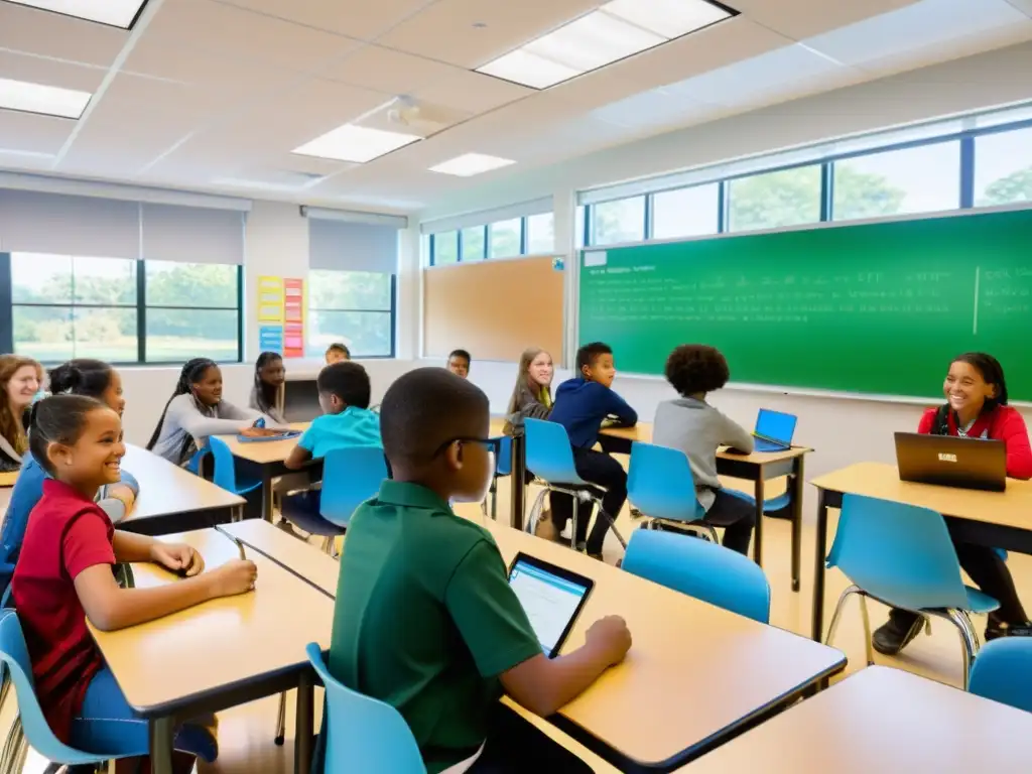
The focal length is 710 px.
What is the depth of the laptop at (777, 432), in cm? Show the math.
Edge pixels: (752, 433), (794, 433)
Real span ≈ 22.7 cm
Apparent span = 794 - 752 = 42 px
Distance from the camera = focal length * real span / apparent span = 710 * 22.7 / 42 = 383.7 cm
